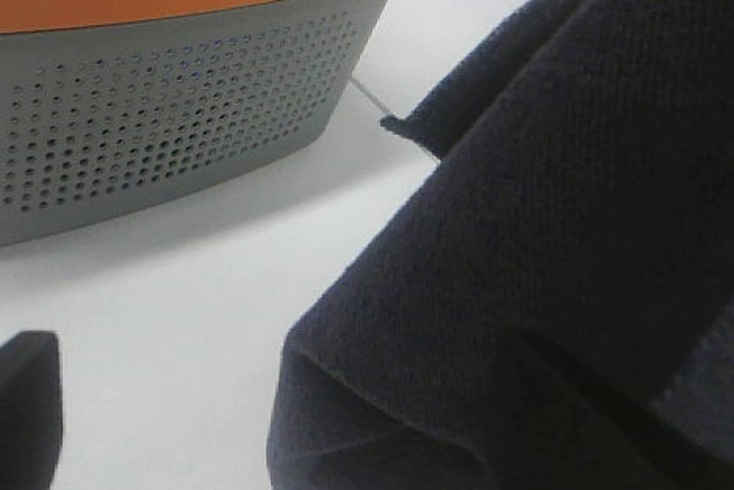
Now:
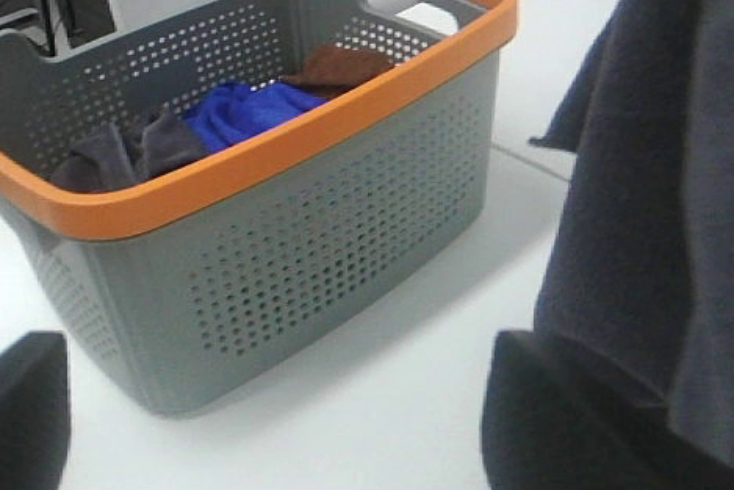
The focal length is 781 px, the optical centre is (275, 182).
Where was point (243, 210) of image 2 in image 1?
[76, 51]
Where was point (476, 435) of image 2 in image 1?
[248, 354]
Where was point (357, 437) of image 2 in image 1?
[128, 327]
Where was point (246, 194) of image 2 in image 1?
[84, 35]
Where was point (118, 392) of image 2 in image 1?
out of view
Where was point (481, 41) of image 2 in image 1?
out of view
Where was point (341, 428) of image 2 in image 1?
[115, 313]
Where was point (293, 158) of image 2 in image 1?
[150, 12]
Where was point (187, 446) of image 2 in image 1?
out of view
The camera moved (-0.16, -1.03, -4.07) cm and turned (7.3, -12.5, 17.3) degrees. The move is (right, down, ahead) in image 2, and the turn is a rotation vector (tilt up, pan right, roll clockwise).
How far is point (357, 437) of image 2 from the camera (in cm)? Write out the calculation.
Same point in image 1: (128, 327)
Lens distortion: small
Without the rotation = (128, 327) rotated by (-7.3, 12.5, -17.3) degrees = (362, 442)
Shift in x = 362 - 357 = 5 px, too small to triangulate
Estimated depth ≈ 45.3 cm
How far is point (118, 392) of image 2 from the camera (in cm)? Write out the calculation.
Same point in image 1: out of view, so can't triangulate
Estimated depth ≈ 49.0 cm
